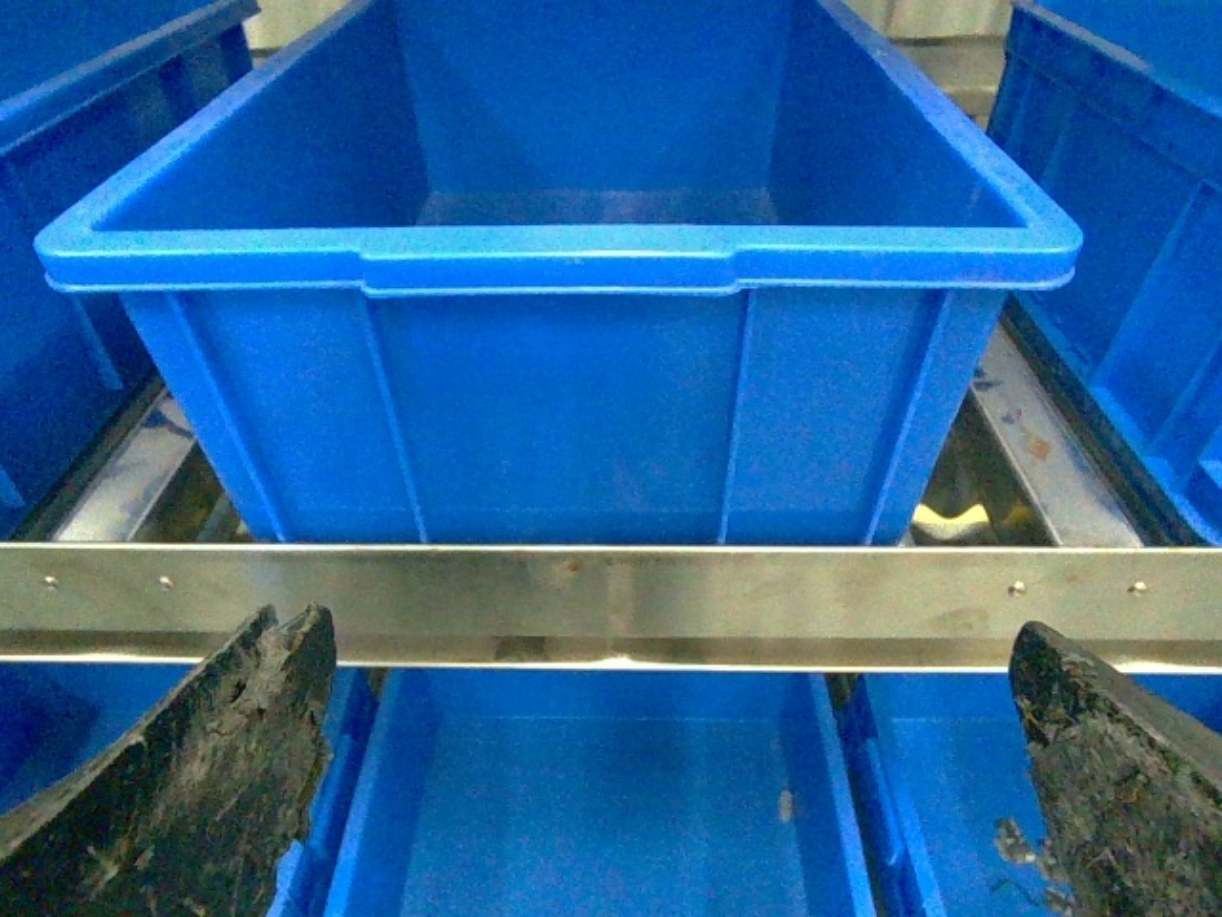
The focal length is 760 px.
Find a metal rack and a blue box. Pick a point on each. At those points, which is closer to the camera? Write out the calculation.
Metal rack: at (134, 568), depth ~ 32.7 cm
Blue box: at (520, 791), depth ~ 82.3 cm
Comparison: 32.7 < 82.3
Answer: metal rack
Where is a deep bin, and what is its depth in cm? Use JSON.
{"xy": [100, 75], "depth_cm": 44.7}
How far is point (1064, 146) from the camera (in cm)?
51.9
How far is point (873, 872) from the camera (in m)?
0.642
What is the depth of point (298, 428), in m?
0.312
